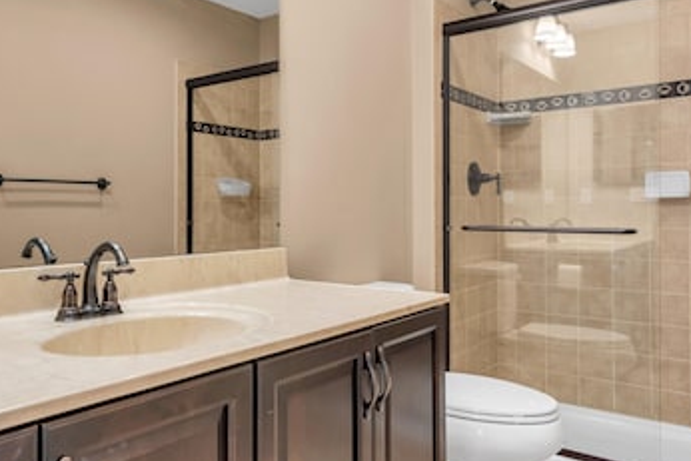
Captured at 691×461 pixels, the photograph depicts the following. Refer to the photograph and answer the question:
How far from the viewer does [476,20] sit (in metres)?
2.85

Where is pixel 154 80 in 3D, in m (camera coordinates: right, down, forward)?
(-0.52, -0.41, 1.57)

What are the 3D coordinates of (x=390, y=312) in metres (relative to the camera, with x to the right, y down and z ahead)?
(0.09, 0.19, 1.44)

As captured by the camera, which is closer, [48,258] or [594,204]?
[48,258]

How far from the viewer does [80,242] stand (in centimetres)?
137

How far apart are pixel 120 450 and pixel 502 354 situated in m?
2.46

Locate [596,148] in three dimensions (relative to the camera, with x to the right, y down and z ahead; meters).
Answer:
(1.01, -0.35, 2.73)

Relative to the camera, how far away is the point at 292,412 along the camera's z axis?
1148mm

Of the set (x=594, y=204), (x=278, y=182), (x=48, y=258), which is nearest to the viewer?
(x=48, y=258)

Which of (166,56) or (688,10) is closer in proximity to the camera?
(166,56)

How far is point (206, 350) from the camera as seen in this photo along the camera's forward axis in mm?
1008

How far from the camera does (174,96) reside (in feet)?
5.31

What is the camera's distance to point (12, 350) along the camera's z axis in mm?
963

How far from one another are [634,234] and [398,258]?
0.94 meters

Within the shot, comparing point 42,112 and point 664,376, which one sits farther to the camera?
point 664,376

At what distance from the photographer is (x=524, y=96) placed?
2.87 metres

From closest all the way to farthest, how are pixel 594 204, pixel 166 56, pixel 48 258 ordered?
pixel 48 258
pixel 166 56
pixel 594 204

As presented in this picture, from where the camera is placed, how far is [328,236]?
2.27m

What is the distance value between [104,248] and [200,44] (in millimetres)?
736

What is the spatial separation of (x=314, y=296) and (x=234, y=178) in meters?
0.47

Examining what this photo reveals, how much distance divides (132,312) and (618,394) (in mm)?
2158

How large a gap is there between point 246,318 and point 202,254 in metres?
0.40

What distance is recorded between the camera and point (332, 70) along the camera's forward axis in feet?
7.46
